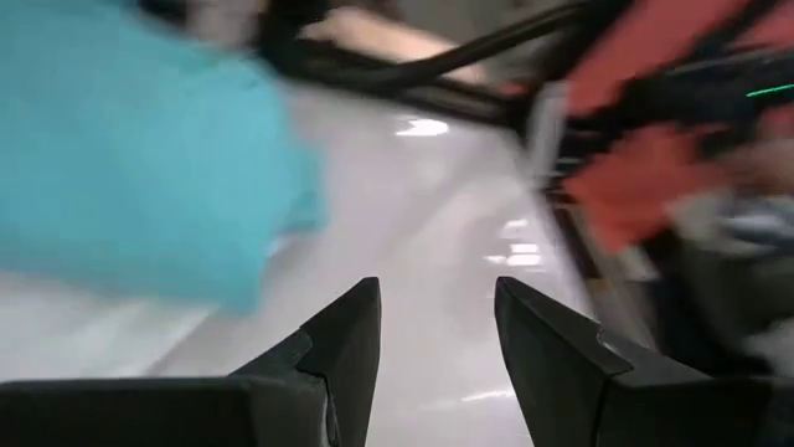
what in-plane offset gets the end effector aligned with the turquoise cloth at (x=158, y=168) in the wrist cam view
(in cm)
16.4 cm to the left, then 0.5 cm up
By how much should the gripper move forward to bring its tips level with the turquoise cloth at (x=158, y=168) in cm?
15.3 cm
